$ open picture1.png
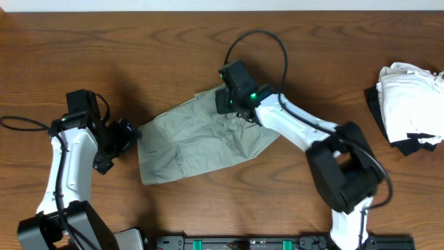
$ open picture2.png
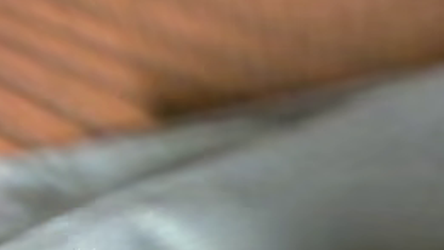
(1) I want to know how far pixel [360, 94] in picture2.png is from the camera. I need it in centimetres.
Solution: 14.6 cm
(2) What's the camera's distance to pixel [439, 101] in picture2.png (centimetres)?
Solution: 13.5 cm
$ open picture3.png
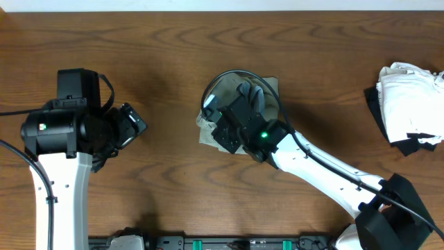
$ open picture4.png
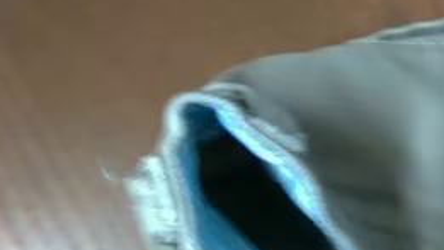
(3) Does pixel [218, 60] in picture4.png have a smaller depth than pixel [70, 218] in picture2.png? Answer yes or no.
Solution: no
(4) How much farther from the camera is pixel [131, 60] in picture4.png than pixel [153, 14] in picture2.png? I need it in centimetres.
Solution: 5.5 cm
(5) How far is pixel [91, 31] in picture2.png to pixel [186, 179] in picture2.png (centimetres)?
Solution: 6.0 cm
